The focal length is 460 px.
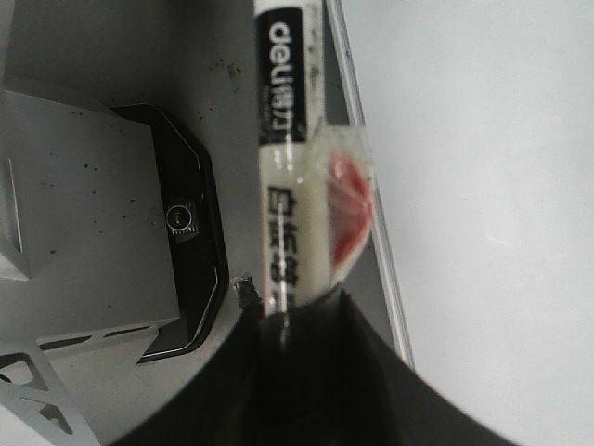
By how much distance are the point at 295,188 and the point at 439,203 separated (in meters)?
0.289

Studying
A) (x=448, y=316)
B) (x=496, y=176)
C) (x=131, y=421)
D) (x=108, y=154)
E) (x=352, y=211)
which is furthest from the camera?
(x=131, y=421)

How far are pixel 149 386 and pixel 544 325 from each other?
0.936 m

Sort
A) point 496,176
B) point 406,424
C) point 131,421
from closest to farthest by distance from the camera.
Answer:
point 406,424 < point 496,176 < point 131,421

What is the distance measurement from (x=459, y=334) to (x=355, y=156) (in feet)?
0.970

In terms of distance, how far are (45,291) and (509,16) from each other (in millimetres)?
532

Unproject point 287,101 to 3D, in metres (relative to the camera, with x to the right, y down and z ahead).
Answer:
(-0.001, -0.024, 0.098)

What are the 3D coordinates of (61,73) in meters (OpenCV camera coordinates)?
(-0.548, -0.326, 1.087)

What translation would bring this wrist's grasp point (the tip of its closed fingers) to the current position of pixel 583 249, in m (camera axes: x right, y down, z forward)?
(0.174, -0.009, 0.166)

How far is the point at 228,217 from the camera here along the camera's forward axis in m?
1.089

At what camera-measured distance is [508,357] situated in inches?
13.00

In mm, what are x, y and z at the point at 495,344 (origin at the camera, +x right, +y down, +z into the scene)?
(147, 96, 337)

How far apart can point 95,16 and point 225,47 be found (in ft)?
1.036

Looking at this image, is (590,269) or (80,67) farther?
(80,67)

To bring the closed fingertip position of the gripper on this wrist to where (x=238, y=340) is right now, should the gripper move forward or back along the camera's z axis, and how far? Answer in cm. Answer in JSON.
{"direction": "back", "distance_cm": 2.2}

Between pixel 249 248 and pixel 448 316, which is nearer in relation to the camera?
pixel 448 316

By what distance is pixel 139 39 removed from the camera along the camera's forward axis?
111.5 cm

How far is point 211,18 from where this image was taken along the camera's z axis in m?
1.136

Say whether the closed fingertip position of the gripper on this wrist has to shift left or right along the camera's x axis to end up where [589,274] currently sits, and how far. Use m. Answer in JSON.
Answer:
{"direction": "right", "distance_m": 0.177}

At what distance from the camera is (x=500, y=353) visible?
334 mm

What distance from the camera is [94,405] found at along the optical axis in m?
1.021

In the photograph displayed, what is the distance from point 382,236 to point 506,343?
132mm

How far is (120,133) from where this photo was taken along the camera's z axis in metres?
0.764

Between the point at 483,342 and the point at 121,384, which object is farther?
the point at 121,384

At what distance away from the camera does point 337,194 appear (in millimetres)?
106

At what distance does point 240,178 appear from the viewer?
3.610 feet

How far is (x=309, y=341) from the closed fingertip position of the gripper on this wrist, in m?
0.024
